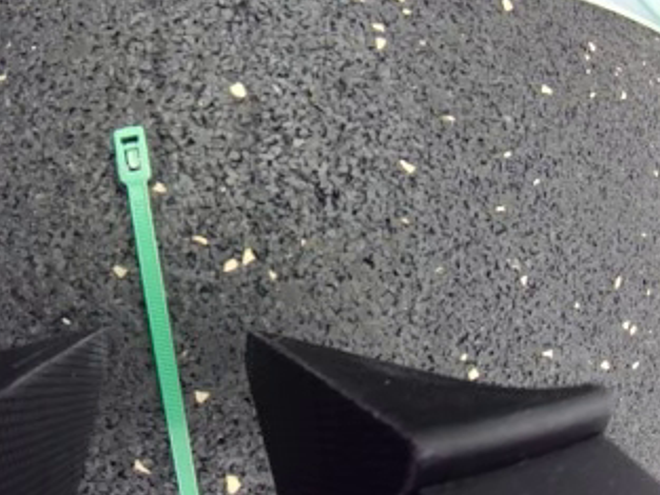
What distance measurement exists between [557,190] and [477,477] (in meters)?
0.131

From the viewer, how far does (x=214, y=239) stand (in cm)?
12.3

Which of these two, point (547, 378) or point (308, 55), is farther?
point (547, 378)

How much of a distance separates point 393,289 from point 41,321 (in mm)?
98

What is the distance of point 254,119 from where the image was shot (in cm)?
12.8

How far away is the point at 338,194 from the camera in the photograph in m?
0.135

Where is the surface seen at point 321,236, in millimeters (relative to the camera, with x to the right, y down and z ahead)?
(-2, -3, 132)

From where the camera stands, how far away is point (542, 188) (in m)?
0.160

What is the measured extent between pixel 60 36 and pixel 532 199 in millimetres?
161

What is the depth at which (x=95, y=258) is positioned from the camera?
113mm

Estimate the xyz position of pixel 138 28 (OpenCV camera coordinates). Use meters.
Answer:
(-0.052, -0.064, 0.120)

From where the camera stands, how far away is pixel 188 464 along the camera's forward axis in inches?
4.63

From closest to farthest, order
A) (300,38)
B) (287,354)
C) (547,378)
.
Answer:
(287,354) → (300,38) → (547,378)

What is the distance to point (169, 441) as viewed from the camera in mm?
116

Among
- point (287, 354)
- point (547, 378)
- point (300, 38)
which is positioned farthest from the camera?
point (547, 378)

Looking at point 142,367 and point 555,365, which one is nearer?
point 142,367

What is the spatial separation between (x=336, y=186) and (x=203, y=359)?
0.059 meters

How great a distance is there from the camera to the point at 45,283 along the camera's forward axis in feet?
0.355

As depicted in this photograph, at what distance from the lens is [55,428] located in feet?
0.274

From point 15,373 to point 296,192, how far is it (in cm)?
8.5

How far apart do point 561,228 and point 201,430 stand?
138 millimetres

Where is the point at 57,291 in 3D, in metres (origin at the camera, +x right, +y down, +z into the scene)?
(-0.069, 0.013, 0.109)

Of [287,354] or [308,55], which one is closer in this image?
[287,354]
